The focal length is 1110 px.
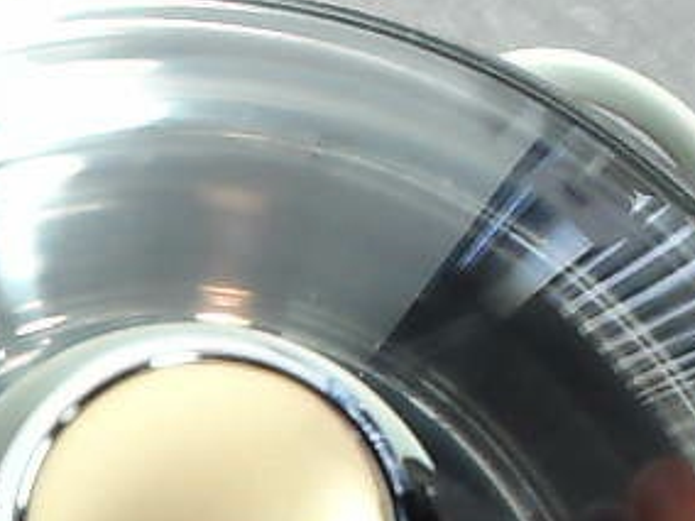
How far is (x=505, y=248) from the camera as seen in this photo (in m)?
0.21

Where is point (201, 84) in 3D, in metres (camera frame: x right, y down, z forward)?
(-0.027, -0.033, 0.203)

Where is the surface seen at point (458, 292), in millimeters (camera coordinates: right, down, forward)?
(21, 6, 215)

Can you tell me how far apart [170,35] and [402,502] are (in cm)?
11.3

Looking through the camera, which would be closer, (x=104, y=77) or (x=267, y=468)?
(x=267, y=468)

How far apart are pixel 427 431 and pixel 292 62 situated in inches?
2.97

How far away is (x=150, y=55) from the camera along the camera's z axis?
20.0cm

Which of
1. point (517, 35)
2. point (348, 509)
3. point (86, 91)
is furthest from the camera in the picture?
point (517, 35)

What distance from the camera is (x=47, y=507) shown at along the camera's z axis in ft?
0.36

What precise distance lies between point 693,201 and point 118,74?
0.10 m

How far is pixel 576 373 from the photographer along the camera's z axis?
8.42 inches

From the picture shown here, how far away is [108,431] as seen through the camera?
11.2cm

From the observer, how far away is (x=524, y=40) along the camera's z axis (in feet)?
1.35

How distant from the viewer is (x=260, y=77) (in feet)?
0.67

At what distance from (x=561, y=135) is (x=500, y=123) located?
1.1cm

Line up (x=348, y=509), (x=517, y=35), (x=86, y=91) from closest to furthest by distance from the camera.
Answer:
(x=348, y=509) < (x=86, y=91) < (x=517, y=35)

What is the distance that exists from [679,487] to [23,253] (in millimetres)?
128

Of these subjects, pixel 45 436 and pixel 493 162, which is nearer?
pixel 45 436

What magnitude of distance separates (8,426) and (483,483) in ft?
0.37

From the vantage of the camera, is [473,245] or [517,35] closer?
[473,245]

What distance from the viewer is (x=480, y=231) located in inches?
8.35

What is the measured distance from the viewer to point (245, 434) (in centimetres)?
11.4

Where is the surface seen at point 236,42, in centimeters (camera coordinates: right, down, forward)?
(-2.0, -4.0, 20.3)
